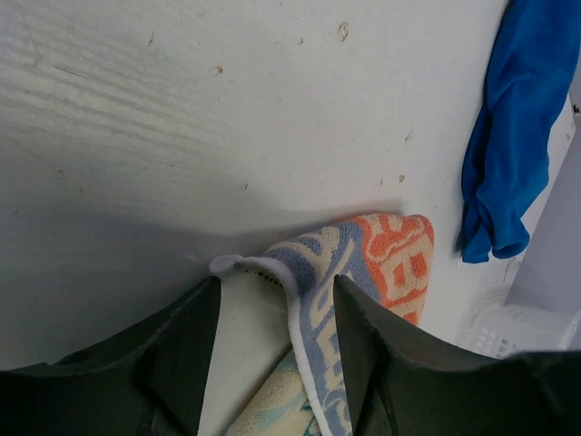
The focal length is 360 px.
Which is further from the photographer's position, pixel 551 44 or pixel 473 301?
pixel 473 301

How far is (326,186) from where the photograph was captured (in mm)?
182

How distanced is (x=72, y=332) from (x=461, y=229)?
1.098ft

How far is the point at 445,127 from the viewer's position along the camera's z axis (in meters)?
0.255

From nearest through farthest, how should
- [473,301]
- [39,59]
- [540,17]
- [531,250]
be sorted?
1. [39,59]
2. [540,17]
3. [473,301]
4. [531,250]

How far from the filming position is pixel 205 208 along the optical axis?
0.446 feet

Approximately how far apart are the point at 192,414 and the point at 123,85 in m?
0.096

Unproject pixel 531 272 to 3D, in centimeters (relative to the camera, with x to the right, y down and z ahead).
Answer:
(44.8, 9.7, 66.8)

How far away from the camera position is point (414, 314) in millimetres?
235

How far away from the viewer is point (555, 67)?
0.950 ft

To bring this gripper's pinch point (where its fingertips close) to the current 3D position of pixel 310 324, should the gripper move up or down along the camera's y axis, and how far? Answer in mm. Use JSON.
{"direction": "down", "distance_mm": 24}

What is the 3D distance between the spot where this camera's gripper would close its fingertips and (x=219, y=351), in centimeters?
4.9

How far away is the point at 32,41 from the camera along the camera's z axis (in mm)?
86

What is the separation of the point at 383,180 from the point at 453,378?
18.4 cm

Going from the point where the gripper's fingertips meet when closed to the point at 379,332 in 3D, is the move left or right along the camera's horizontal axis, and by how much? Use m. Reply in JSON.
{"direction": "right", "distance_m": 0.028}

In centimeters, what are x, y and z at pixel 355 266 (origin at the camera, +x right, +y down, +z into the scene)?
(3.1, 2.4, 18.8)

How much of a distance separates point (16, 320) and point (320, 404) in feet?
0.477

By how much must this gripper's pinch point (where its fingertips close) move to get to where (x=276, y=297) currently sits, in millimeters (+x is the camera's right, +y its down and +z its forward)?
(-2, 14, 30)

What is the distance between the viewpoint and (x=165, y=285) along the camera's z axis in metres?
0.134

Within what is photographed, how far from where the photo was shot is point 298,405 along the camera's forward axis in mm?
193

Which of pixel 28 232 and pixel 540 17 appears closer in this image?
pixel 28 232

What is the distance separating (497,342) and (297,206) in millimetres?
443

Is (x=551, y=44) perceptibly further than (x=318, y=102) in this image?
Yes

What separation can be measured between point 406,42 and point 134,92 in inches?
5.92

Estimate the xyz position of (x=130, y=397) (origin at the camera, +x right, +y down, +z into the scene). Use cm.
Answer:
(-2.9, 3.0, 6.0)

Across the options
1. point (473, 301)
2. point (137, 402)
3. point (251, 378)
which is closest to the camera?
point (137, 402)

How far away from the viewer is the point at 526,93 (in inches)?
11.09
